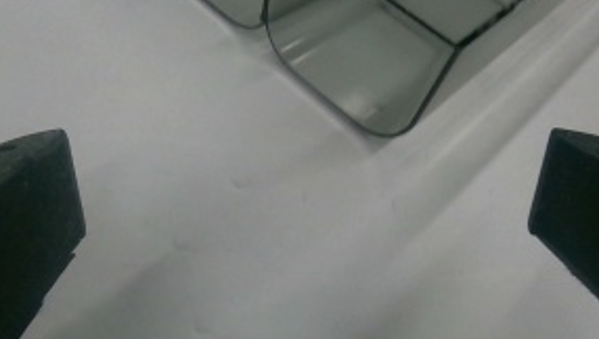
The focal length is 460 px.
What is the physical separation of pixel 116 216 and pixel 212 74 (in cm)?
5.9

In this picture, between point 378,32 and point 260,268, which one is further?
point 378,32

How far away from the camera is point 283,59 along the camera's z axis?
159 mm

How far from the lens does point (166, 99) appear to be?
14.2cm

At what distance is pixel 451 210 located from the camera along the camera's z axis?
13.9 centimetres

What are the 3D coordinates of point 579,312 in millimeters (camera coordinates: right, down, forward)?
(78, 40, 129)

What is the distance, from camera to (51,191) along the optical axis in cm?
7.2

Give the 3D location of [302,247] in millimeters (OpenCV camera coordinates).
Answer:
(1, 21, 123)

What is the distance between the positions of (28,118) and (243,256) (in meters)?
0.07

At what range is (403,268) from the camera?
4.93 inches

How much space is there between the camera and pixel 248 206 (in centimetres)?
12.7

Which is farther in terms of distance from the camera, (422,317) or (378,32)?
(378,32)

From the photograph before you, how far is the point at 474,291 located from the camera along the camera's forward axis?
12.6 centimetres

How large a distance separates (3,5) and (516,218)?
0.18 metres

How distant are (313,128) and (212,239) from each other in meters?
0.05

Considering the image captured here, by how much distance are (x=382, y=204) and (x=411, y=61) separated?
0.214ft

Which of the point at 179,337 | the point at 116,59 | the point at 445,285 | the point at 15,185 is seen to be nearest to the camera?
the point at 15,185

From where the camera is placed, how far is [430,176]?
0.14 meters

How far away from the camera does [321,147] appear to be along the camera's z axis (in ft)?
0.47

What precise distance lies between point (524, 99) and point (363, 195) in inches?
3.30

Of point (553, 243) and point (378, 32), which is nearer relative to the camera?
point (553, 243)

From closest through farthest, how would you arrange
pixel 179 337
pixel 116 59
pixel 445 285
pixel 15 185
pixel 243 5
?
pixel 15 185, pixel 179 337, pixel 445 285, pixel 116 59, pixel 243 5

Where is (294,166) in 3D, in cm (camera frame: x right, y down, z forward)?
(-0.2, -0.1, 13.7)
